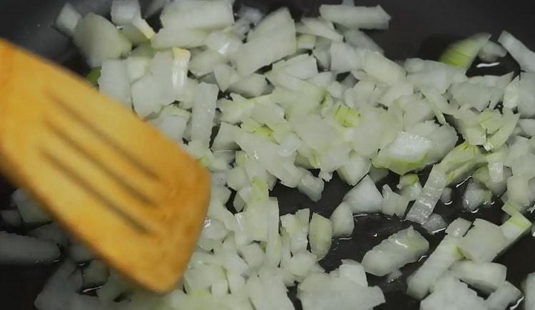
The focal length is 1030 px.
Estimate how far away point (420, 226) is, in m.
0.31
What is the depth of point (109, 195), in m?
0.26
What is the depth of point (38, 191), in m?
0.25
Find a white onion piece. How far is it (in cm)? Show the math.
Position in the image: (356, 16)
Edges: (319, 11), (389, 20)
Apparent size = √((389 - 319)² + (20 - 11)²) = 71 px
Physical size ≈ 2.3 cm
Distance = focal length × physical size / apparent size = 1030 × 2.3 / 71 = 33.4 cm
